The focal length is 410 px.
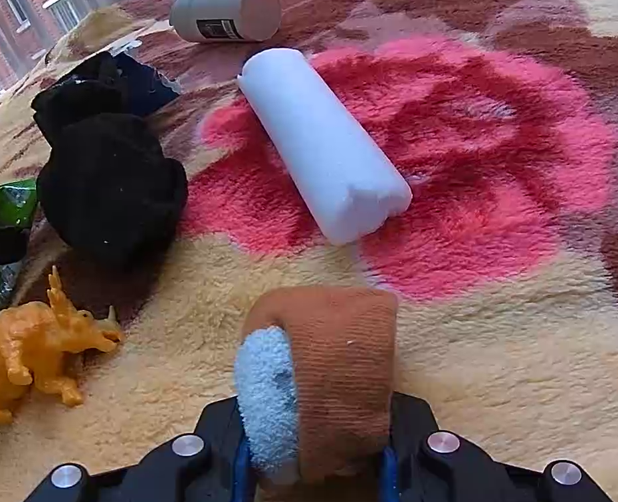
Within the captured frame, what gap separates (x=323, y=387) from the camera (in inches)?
3.16

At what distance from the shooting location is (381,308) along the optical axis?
9.0 centimetres

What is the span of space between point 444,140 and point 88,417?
18.2cm

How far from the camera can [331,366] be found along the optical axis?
0.082 meters

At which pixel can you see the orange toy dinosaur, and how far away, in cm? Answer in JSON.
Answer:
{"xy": [35, 354], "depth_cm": 13.1}

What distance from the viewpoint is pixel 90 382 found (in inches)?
5.52

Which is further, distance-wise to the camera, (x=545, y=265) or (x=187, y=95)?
(x=187, y=95)

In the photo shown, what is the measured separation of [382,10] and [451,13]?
2.07 inches

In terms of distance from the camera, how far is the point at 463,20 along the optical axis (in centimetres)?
22.6

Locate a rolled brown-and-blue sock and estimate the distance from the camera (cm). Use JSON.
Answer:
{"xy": [321, 380], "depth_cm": 8.1}

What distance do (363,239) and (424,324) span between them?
40mm

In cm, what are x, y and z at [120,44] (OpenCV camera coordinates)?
(-20.7, -22.8, 37.5)

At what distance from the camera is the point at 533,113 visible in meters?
0.162

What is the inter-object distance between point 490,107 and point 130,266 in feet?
0.592

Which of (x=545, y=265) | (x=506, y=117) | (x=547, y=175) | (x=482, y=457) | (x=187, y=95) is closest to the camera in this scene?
(x=482, y=457)

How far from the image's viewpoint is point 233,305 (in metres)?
0.143

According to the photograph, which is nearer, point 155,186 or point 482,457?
point 482,457

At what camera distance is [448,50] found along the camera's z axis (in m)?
0.206

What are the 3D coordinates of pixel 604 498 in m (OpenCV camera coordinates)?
(0.056, 0.046, 0.052)
